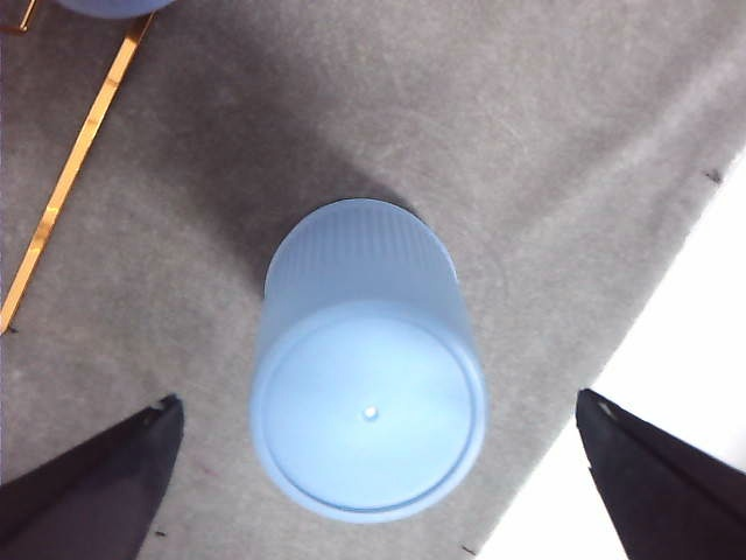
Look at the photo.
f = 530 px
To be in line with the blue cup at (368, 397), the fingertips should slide 4 mm to the left.
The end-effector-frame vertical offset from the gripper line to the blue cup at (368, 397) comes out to 2 mm up.
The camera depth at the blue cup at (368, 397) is 123 mm.
